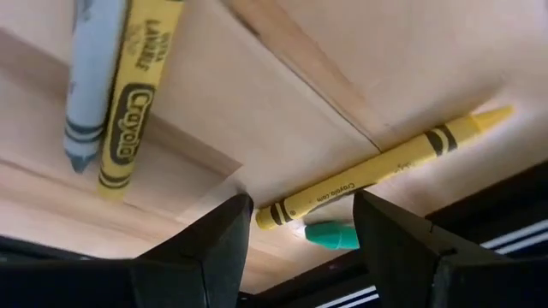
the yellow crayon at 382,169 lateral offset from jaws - right: 2.2 cm
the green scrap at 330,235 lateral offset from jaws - right: 1.1 cm
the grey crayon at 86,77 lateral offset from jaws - left: 5.1 cm
